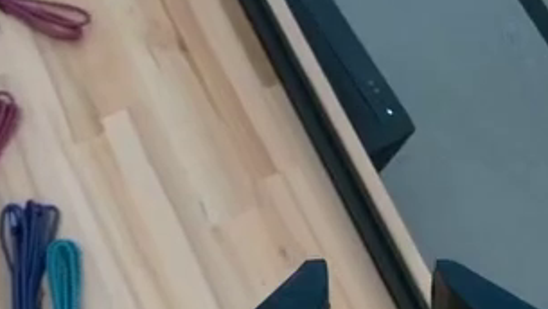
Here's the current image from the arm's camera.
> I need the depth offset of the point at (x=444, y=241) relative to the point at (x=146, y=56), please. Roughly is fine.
85 centimeters
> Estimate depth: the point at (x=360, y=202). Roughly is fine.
50 centimeters
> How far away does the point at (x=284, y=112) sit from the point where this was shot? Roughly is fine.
53 centimeters
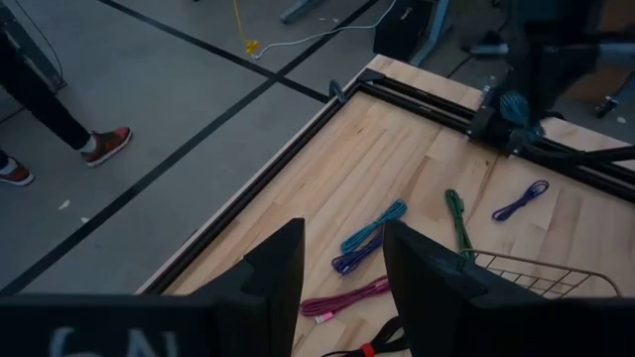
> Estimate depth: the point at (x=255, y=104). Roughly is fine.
216 centimeters
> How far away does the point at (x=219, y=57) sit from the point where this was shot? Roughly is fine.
250 centimeters
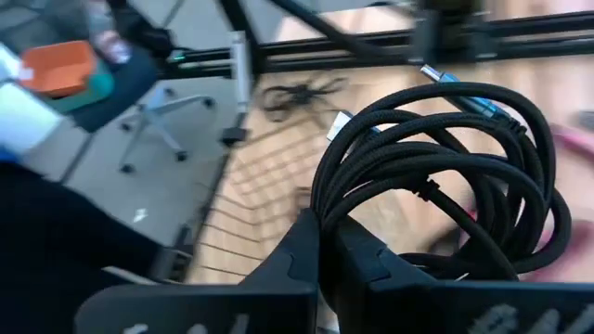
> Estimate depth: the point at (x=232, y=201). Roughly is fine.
51 centimeters
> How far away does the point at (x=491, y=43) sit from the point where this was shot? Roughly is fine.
50 centimeters
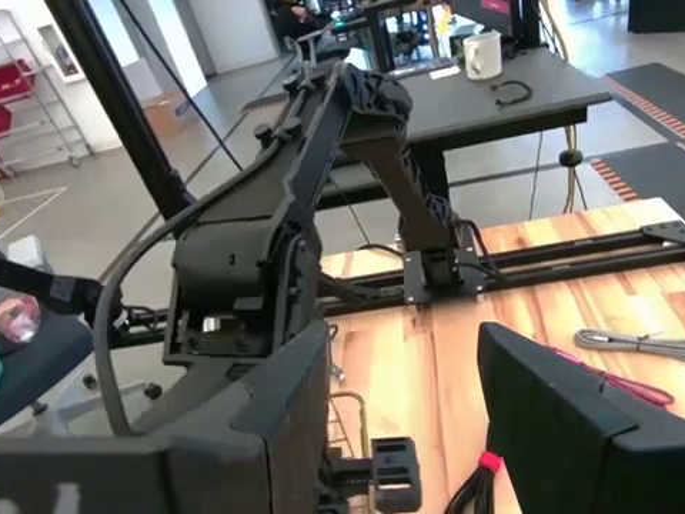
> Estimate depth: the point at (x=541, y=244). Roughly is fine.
78 centimeters
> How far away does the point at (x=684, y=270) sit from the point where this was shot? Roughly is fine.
65 centimeters
